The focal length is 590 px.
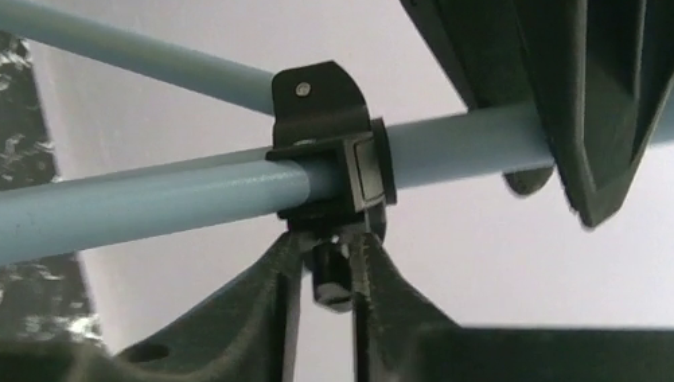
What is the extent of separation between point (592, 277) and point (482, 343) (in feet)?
2.130

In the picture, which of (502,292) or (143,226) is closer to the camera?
(143,226)

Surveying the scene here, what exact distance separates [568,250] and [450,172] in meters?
0.504

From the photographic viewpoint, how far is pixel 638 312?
2.036 ft

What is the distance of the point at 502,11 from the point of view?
0.548ft

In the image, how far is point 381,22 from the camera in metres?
0.570

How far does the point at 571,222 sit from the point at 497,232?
79 mm

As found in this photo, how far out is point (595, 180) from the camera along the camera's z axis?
0.148 metres

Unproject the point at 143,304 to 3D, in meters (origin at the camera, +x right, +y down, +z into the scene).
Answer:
(-0.198, 0.116, 0.607)

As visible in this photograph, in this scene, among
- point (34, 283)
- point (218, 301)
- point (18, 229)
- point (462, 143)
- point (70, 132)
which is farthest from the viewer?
point (70, 132)

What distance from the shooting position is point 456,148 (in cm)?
15.9

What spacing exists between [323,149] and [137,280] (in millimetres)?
504

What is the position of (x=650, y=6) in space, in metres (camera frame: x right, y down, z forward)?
(0.077, -0.045, 0.138)

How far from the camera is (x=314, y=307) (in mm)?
620

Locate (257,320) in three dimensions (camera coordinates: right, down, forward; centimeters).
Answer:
(-1.2, 1.9, 8.7)

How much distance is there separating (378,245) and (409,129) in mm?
45

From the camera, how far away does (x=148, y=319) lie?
0.610m

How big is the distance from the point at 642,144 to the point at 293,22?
0.460 meters

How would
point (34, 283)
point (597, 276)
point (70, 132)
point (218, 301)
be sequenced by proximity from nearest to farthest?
point (218, 301) → point (34, 283) → point (70, 132) → point (597, 276)

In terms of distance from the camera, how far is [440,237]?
60.9cm

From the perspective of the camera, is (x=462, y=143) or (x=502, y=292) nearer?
(x=462, y=143)

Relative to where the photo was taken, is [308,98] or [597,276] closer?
[308,98]

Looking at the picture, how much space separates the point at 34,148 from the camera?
20.53 inches
